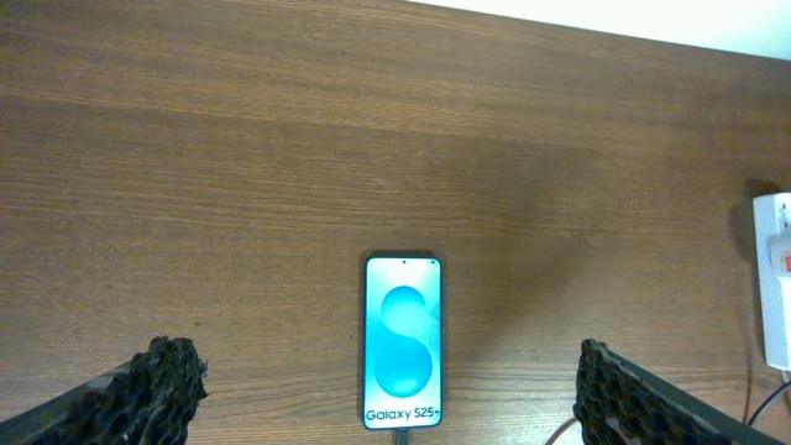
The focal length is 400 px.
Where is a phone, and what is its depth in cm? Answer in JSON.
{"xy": [402, 356], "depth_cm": 37.5}
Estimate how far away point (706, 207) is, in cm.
48.3
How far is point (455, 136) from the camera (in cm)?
42.5
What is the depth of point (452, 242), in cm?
41.0
